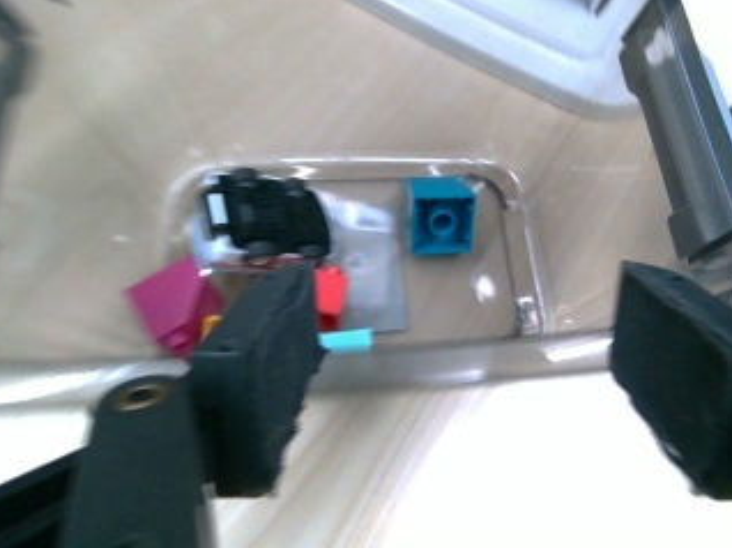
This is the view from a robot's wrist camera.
Query: Which side of the blue brick @ (x=443, y=196), left or right in the camera view, faces away from the magenta block @ (x=173, y=298)?
A. right
B. left
Result: A
Query: If the robot finishes with the blue brick @ (x=443, y=196) and moves on to the magenta block @ (x=173, y=298), is its sideways motion in the image to the right or left?
A. right
B. left
Result: B
Query: Reading the photo row by row from the bottom, which of the blue brick @ (x=443, y=196) or the magenta block @ (x=173, y=298) would you reach first?
A. the blue brick
B. the magenta block
Result: B
